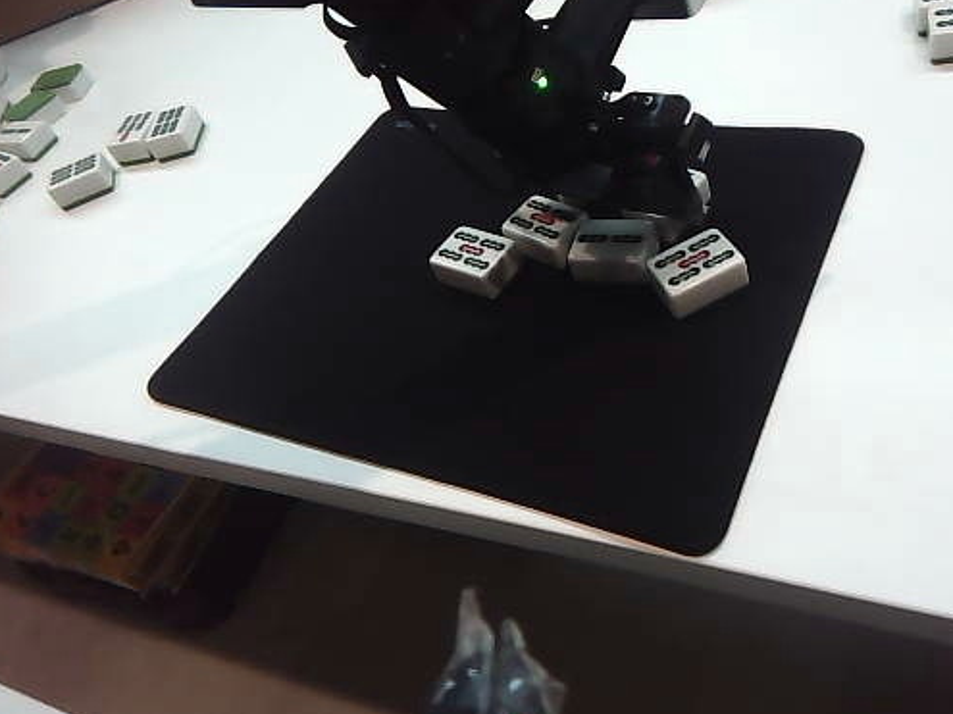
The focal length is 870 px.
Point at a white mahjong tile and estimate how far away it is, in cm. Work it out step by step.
Location: (476, 262)
Endpoints: (438, 248), (515, 274)
Size in pixels = sqrt((515 - 438)**2 + (274 - 248)**2) = 81 px
Real size ~ 4.9 cm
Depth = focal length * real size / size in pixels = 870 * 4.9 / 81 = 52.6 cm
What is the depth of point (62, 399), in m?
0.547
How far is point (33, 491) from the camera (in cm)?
131.5
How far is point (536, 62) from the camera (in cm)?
39.6
